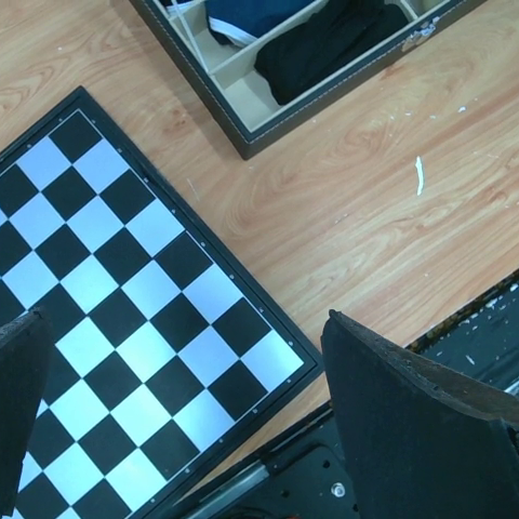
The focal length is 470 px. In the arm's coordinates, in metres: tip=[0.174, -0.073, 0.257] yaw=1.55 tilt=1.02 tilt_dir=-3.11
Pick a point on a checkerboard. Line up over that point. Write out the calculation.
Checkerboard: at (69, 237)
Going straight down, the gripper lands at: (210, 322)
Gap right in the image ≈ -0.118 m
Gap up in the image ≈ 0.070 m
Image right, in the arm's axes = (cos(yaw), sin(yaw)) = (cos(1.55), sin(1.55)) = (0.021, 1.000)
Image up, in the arm's axes = (-sin(yaw), cos(yaw)) = (-1.000, 0.021)
Move = gap right × image right + gap up × image up = -0.118 × (0.021, 1.000) + 0.070 × (-1.000, 0.021) = (-0.072, -0.117) m
Goal = tip + move = (0.174, -0.073) + (-0.072, -0.117) = (0.102, -0.190) m
Distance to move = √((-0.072)² + (-0.117)²) = 0.137 m
Lined up to begin with (within 0.02 m)? 0.137 ≥ 0.02, so no
